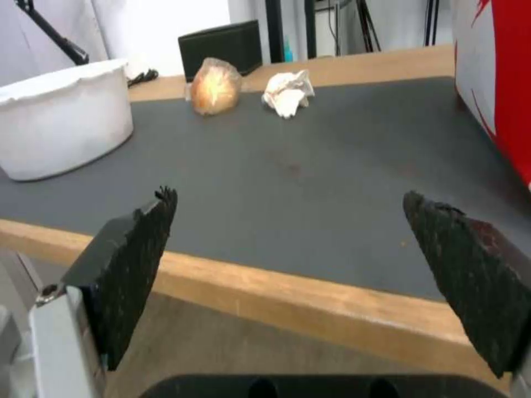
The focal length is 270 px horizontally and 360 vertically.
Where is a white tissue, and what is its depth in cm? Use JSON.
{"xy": [288, 90], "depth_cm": 44.2}
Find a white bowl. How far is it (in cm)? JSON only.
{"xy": [63, 118], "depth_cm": 36.3}
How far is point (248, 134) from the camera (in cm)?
40.7
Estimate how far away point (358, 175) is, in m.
0.278
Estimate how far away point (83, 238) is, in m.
0.276
